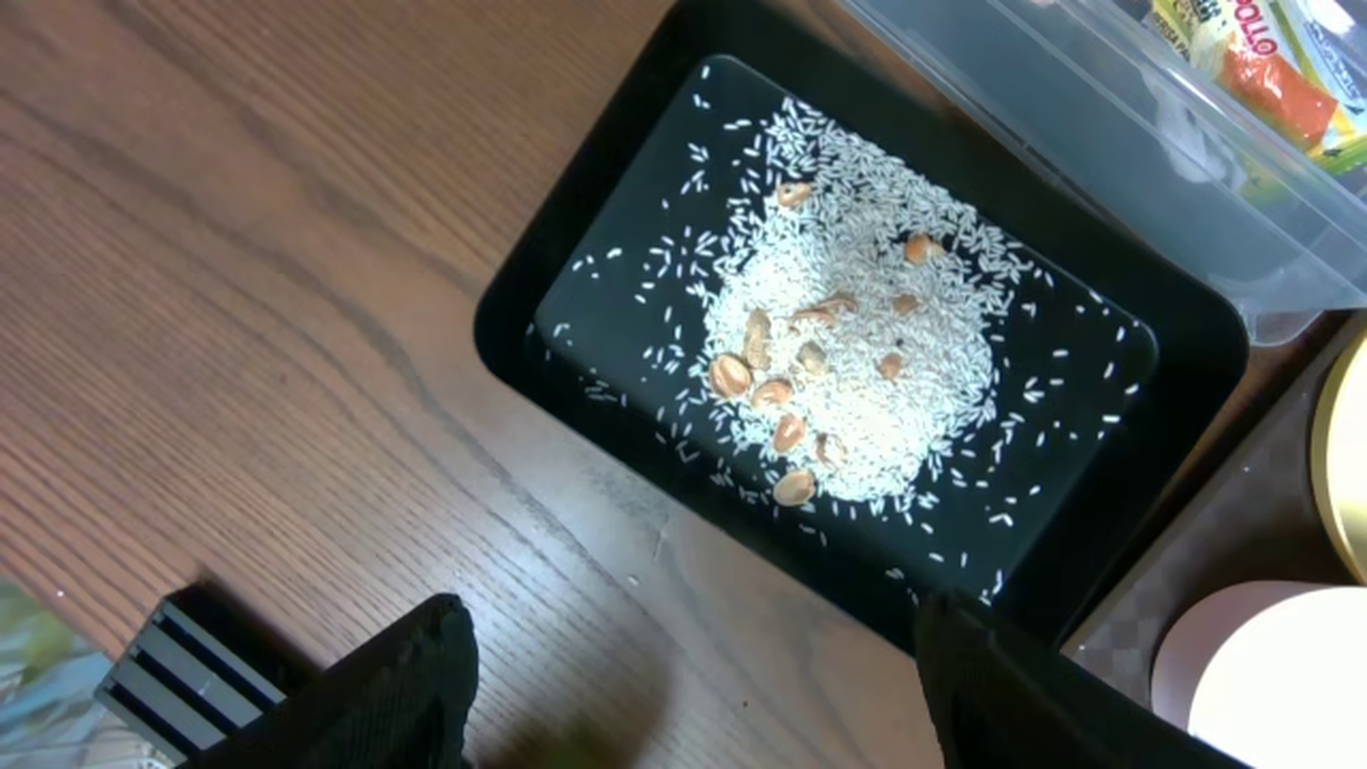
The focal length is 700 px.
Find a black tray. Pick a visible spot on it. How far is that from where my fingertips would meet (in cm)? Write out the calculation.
Where the fingertips would meet: pixel (681, 631), depth ≈ 9.5 cm
Black tray: pixel (1079, 532), depth ≈ 29.9 cm
Ahead = object depth − fingertip depth = 29.9 − 9.5 = 20.4 cm
Right of the fingertips ≈ 17.0 cm
Down from the fingertips ≈ 3.0 cm
Straight-line distance = √(ahead² + right² + down²) = √(20.4² + 17.0² + 3.0²) = 26.7 cm
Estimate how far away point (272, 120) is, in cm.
33.0
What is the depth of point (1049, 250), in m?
0.31
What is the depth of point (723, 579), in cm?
32.4
